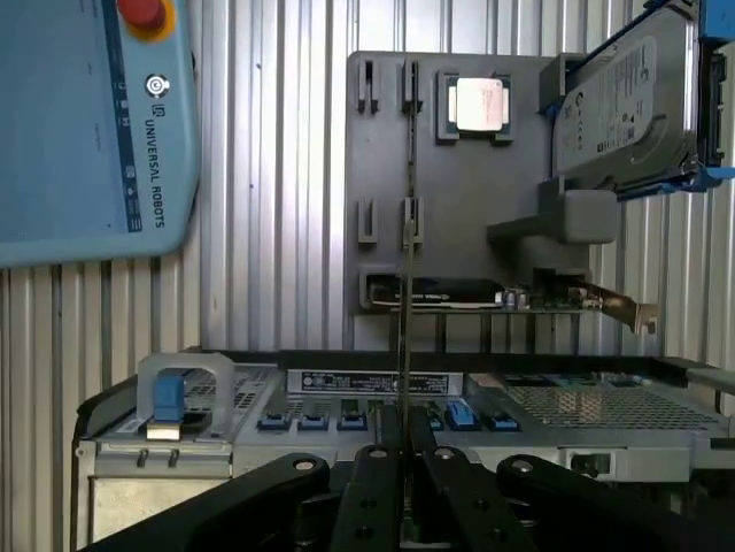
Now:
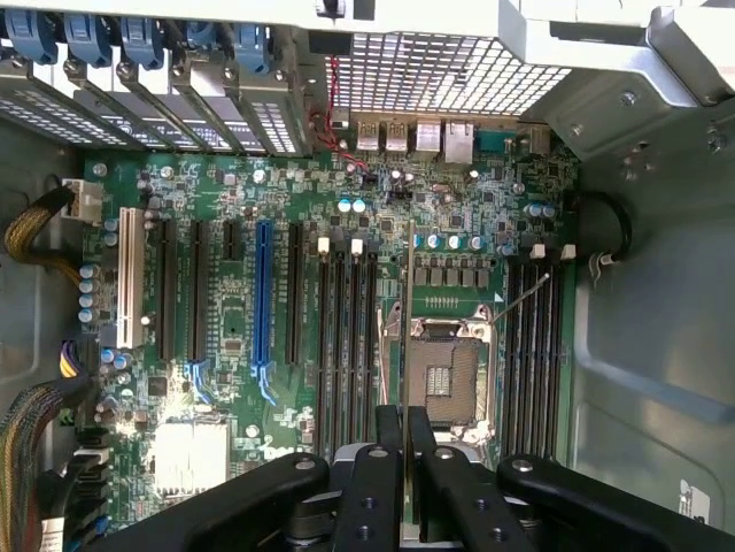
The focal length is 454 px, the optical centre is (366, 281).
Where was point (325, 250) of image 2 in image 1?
hidden
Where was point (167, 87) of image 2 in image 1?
hidden
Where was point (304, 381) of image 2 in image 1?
out of view
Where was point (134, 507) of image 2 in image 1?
out of view
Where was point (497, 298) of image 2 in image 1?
hidden
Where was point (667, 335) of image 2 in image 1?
out of view
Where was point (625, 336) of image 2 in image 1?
out of view
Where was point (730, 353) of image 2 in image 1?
out of view
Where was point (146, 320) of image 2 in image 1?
hidden
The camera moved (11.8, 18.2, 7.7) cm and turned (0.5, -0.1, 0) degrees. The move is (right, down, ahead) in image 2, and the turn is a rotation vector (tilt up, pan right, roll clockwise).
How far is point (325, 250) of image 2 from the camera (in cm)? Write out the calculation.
Match in image 1: hidden, so can't triangulate
Estimated depth ≈ 27.6 cm
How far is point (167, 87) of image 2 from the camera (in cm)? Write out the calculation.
Match in image 1: hidden, so can't triangulate
Estimated depth ≈ 18.9 cm
